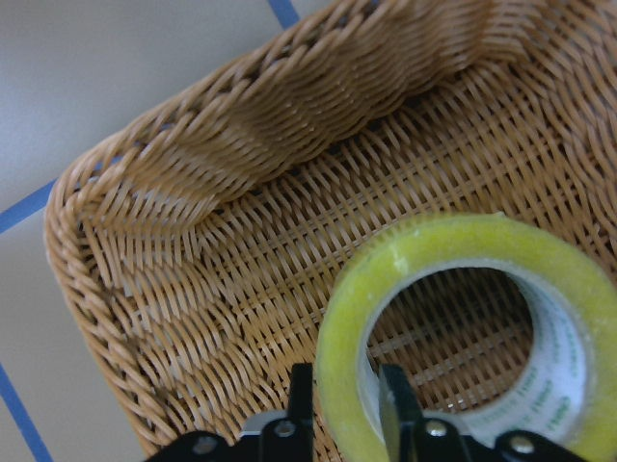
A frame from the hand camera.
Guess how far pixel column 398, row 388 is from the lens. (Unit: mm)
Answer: 133 mm
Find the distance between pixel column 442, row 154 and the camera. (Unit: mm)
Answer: 210 mm
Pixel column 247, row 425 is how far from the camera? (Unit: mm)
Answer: 114 mm
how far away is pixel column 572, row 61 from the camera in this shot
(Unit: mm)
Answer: 180 mm
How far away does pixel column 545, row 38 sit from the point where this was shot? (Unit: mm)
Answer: 180 mm
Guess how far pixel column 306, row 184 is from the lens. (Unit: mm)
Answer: 218 mm
